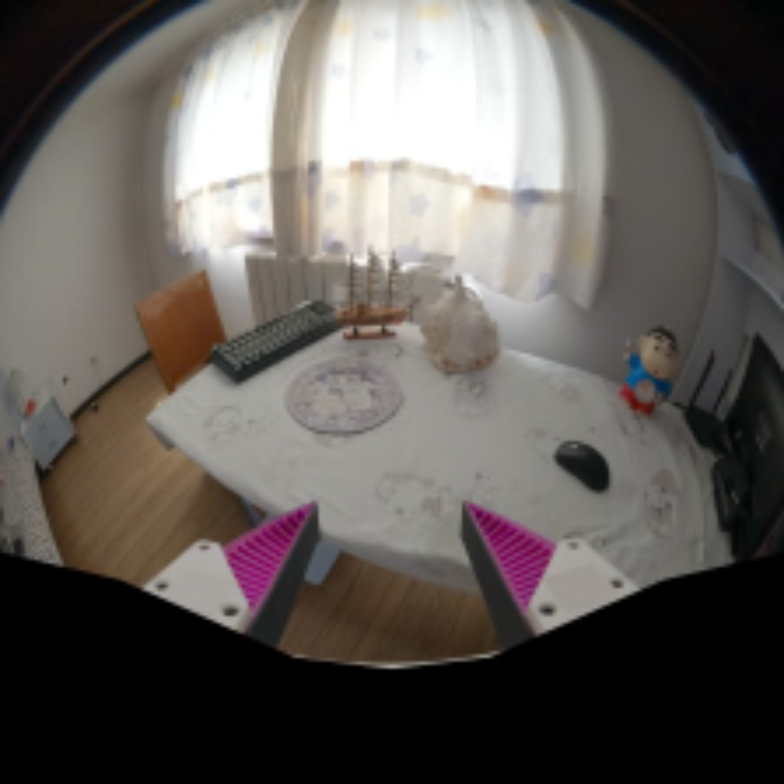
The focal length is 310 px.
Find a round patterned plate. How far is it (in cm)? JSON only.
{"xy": [344, 397], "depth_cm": 58.6}
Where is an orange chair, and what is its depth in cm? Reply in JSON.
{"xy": [180, 334], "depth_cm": 94.3}
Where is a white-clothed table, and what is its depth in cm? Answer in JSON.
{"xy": [421, 474], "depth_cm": 46.0}
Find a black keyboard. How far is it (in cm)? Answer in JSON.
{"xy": [274, 341], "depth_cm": 66.7}
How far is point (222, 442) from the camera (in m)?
0.476
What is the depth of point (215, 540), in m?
1.010
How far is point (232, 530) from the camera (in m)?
1.066
